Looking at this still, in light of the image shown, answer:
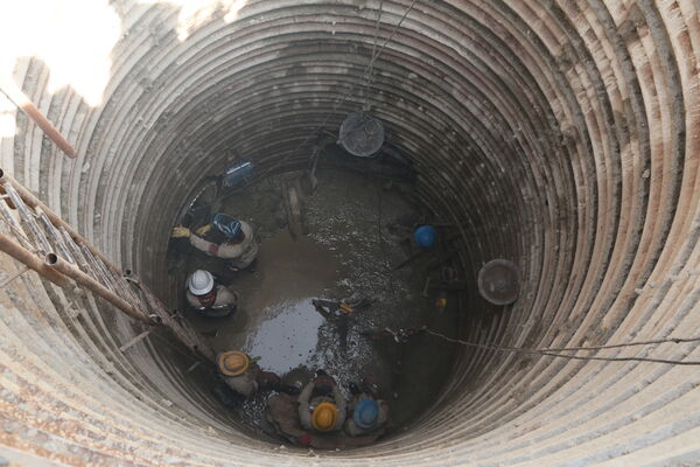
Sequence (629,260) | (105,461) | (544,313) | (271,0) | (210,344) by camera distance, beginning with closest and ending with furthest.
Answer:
(105,461), (629,260), (544,313), (271,0), (210,344)

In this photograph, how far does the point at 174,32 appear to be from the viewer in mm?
7785

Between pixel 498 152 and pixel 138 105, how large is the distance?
21.0ft

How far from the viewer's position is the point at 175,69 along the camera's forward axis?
8203 millimetres

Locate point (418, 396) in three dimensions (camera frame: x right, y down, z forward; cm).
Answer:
(145, 345, 1032)

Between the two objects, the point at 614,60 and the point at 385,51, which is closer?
the point at 614,60

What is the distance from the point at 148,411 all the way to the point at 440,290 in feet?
25.2

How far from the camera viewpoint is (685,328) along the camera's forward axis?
163 inches

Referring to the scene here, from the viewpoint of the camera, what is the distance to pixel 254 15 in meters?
8.59

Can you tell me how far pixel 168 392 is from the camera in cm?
644

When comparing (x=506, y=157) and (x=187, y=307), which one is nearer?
(x=506, y=157)

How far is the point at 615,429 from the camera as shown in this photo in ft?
11.7

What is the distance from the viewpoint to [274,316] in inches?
429

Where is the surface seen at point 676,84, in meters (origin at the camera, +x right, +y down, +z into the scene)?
(3.74, -1.71, 5.58)

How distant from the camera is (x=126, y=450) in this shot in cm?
354

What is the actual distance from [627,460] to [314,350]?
26.2 ft

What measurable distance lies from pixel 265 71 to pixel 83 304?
5.82 meters

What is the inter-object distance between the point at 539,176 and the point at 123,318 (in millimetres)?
6905

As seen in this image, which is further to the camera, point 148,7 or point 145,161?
point 145,161

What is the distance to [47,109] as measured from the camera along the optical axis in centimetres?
629

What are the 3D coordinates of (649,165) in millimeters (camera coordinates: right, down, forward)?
(3675, -838, 5977)

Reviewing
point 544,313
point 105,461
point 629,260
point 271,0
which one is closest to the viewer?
point 105,461

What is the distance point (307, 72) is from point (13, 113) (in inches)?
223
